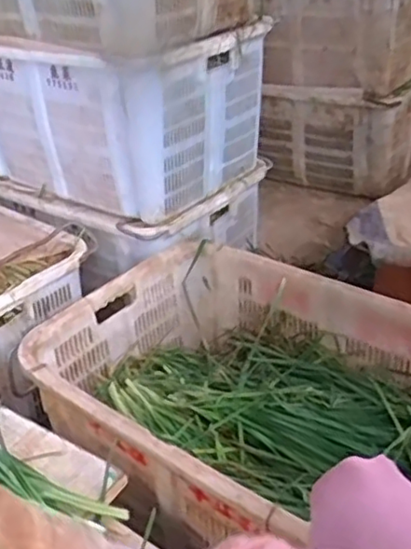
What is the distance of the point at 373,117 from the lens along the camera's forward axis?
245.5 cm

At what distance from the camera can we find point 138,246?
1449 millimetres

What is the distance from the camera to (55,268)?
1.290 meters

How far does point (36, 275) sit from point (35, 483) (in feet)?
1.913

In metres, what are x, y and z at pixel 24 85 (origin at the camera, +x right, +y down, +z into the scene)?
(-0.429, -0.449, 1.479)

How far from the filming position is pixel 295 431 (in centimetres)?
100.8

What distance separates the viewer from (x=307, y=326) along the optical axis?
1269 mm

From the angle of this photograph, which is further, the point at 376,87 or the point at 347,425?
the point at 376,87

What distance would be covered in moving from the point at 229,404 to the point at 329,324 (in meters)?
0.293

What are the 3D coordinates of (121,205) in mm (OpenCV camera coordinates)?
(-191, -157, 1445)

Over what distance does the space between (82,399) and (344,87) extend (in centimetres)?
197.8

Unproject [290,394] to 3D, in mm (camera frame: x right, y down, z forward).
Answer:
(140, 199, 1101)

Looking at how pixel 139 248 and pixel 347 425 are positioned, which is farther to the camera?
pixel 139 248

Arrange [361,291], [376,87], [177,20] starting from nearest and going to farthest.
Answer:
1. [361,291]
2. [177,20]
3. [376,87]

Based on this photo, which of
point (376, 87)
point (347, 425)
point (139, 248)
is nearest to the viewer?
point (347, 425)

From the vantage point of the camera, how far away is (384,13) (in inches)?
89.29

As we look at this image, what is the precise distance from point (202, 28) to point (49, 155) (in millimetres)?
491

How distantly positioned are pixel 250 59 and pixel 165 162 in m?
0.336

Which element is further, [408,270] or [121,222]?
[121,222]

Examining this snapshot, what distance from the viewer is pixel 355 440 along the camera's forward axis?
0.999m

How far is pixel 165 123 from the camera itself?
131.6 cm

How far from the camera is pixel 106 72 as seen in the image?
1.238m

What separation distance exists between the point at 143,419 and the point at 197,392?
9.7 cm
